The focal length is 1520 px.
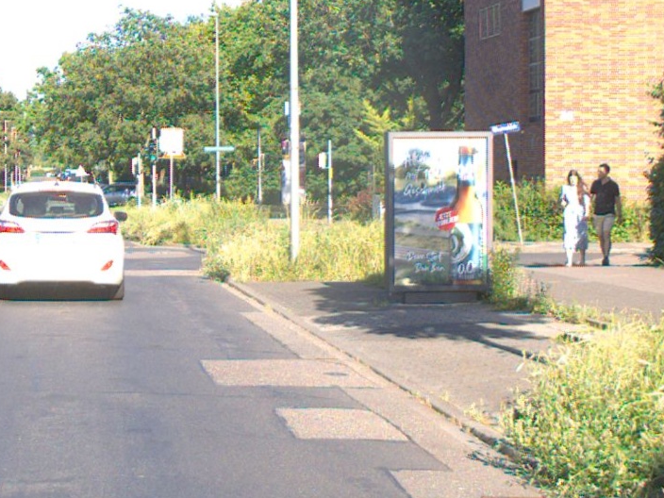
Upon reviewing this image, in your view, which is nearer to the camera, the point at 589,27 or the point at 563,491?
the point at 563,491

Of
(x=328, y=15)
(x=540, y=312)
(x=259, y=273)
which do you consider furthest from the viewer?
(x=328, y=15)

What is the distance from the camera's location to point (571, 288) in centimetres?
1969

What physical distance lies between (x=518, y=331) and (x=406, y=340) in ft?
3.89

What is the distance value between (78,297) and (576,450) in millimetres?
12174

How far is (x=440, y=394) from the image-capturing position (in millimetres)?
11465

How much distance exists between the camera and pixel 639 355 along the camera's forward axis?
30.4 feet

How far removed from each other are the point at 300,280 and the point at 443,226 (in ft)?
15.5

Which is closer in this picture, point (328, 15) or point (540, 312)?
point (540, 312)

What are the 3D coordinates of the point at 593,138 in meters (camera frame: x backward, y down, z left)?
(-43.38, -2.94, -7.15)

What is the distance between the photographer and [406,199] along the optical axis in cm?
1889

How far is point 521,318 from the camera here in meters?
16.6

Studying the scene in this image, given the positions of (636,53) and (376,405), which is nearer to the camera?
(376,405)

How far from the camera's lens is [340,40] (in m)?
60.6

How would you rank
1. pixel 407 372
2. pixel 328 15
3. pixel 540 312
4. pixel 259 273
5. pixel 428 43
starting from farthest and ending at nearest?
pixel 328 15 > pixel 428 43 > pixel 259 273 > pixel 540 312 > pixel 407 372

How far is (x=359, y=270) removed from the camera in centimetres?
2330

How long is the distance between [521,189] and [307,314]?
71.3 ft

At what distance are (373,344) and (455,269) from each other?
4.44 meters

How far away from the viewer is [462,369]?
12737mm

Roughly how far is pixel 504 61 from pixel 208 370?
3530cm

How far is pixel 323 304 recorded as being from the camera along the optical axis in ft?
62.0

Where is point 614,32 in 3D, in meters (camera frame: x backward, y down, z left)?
(-43.35, -5.72, -7.74)

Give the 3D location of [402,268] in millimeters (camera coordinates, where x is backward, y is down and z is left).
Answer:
(-18896, 222, -845)
